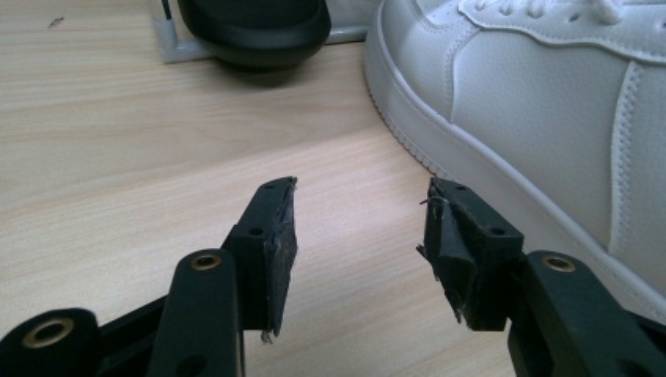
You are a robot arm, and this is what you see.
camera range to pixel (489,291) ... 7.7 cm.
Euclidean distance pixel (33,278) to pixel (134,200) ... 4.5 cm.
depth to pixel (123,102) ... 19.1 cm.
